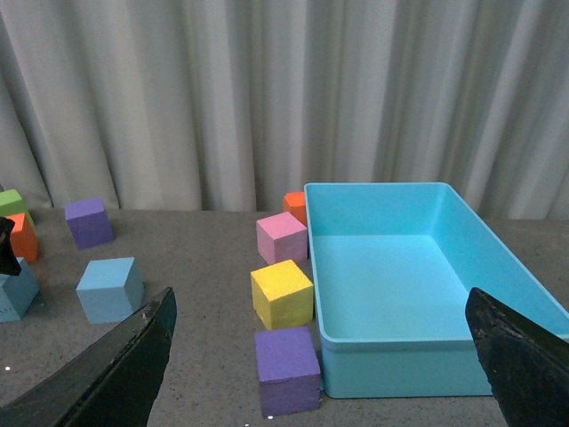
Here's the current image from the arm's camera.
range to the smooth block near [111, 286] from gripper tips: 0.402 metres
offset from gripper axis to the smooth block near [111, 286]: left 0.221 metres and down 0.219 metres
